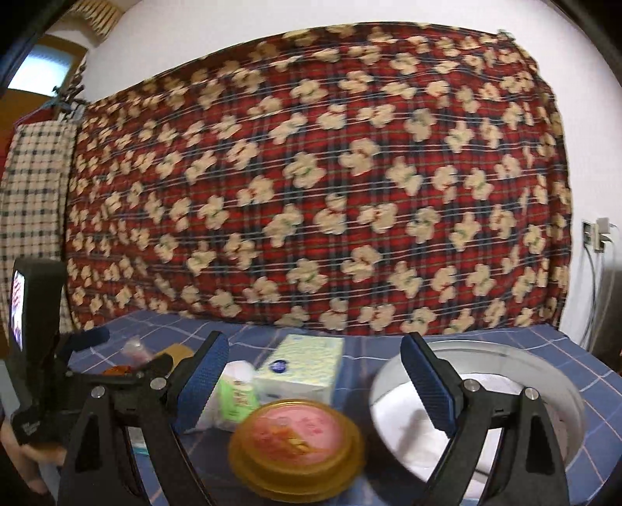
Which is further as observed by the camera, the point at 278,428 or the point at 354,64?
the point at 354,64

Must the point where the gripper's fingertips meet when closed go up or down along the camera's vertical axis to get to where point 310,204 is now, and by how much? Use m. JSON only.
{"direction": "up", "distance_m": 0.158}

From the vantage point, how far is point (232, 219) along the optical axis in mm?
467

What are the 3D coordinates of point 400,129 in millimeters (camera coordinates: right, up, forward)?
(172, 277, 395)

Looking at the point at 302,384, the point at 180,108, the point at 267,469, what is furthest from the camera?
the point at 180,108

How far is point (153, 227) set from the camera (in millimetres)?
500

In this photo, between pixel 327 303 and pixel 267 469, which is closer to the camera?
pixel 267 469

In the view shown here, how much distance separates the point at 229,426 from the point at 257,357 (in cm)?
20.0

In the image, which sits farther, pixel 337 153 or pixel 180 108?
pixel 180 108

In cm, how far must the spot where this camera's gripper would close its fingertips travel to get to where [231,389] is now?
17.2

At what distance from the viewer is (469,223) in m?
0.43

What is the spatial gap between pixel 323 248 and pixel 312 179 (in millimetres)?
135

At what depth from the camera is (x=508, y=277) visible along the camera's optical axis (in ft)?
1.39

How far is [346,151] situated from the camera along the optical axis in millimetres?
418

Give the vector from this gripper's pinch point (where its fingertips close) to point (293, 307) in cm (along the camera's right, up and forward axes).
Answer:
(-4.3, -4.6, 37.0)

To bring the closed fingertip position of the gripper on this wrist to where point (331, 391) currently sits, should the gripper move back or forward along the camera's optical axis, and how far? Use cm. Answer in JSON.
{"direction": "forward", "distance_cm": 12.6}

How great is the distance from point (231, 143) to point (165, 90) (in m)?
0.34

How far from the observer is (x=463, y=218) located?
1.414ft

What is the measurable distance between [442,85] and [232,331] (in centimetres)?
72.7

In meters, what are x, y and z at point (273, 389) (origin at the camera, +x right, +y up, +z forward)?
(-0.049, -0.144, 0.257)

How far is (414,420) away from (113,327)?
0.65 m

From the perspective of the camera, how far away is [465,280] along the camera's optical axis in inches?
17.68

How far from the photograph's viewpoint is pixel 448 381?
71 mm

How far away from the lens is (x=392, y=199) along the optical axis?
1.430 ft

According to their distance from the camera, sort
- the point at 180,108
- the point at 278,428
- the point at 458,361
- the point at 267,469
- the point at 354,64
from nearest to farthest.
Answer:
the point at 267,469
the point at 278,428
the point at 458,361
the point at 354,64
the point at 180,108

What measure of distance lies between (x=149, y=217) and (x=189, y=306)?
256 millimetres

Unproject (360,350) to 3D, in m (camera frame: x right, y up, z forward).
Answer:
(0.088, -0.153, 0.423)
